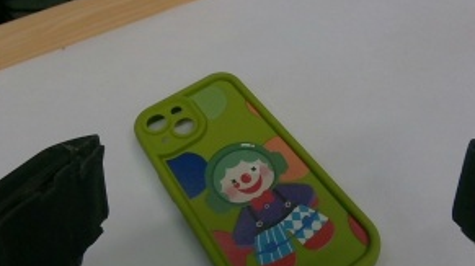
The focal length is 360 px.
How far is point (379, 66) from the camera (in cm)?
24.5
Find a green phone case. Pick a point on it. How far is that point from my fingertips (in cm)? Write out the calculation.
Where the fingertips would meet: pixel (276, 161), depth ≈ 11.4 cm
Green phone case: pixel (257, 199), depth ≈ 18.8 cm
Forward = object depth - fingertip depth = 18.8 - 11.4 = 7.4 cm
Right of the fingertips ≈ -0.4 cm
Down from the fingertips ≈ 2.5 cm
Straight-line distance = √(forward² + right² + down²) = √(7.4² + (-0.4)² + 2.5²) = 7.8 cm
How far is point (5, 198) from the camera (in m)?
0.062
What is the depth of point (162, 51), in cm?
27.4
